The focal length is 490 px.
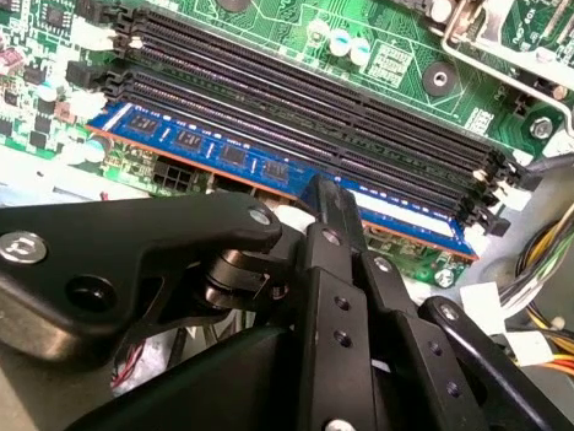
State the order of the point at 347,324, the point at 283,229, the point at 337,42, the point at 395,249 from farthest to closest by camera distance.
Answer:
the point at 395,249, the point at 337,42, the point at 283,229, the point at 347,324

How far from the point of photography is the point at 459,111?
0.565ft

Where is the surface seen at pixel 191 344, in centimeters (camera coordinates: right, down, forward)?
(-4.7, 6.3, 24.0)

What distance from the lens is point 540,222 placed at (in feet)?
0.67

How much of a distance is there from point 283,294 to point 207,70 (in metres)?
0.09

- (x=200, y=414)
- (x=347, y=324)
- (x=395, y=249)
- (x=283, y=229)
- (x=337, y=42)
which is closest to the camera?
(x=200, y=414)

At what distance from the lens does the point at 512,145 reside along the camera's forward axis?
0.18m

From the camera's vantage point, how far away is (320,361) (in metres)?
0.07

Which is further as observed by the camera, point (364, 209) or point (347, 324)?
point (364, 209)

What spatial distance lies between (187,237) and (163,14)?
0.09m

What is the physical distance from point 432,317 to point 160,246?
0.211ft

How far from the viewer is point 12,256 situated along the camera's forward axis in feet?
0.22

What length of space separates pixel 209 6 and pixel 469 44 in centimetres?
8.7

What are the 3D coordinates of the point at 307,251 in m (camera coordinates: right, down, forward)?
(0.005, 0.008, 0.109)

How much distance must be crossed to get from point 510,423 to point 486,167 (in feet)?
0.35

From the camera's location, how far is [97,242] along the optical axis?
79 mm

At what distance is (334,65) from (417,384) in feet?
0.38

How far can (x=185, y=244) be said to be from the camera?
0.300 ft

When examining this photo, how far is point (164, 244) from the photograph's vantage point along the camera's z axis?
87 mm

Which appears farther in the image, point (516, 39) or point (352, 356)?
point (516, 39)

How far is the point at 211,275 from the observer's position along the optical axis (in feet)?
0.34

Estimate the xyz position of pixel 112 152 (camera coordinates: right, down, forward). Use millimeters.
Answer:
(-65, -23, 183)

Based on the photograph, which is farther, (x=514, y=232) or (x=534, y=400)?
(x=514, y=232)
